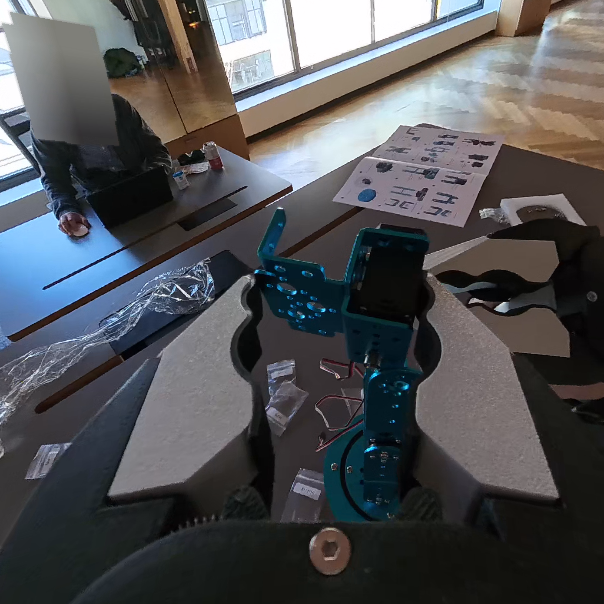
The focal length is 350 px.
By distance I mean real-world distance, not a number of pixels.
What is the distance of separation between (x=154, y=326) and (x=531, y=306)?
1.830 feet

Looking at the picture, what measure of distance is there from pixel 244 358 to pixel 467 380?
6.0 cm

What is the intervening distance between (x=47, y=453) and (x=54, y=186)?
1.682m

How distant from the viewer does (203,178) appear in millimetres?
1836

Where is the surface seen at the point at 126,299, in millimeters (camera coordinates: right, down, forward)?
(-300, -5, 654)

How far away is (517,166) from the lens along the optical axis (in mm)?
745

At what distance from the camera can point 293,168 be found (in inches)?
125.09

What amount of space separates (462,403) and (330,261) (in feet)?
1.871

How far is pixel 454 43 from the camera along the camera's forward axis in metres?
4.749

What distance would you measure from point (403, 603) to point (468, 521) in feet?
0.085

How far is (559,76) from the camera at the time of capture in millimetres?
3719

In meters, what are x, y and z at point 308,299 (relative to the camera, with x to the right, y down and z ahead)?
(0.004, -0.001, 0.133)

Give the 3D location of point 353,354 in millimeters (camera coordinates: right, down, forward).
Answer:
(22, 21, 140)

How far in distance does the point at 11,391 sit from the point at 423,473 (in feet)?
2.139

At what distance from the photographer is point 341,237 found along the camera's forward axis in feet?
2.221

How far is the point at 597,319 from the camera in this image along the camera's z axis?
16.7cm

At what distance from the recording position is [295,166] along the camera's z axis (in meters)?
3.212

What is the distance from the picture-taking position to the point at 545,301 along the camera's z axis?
19.0cm
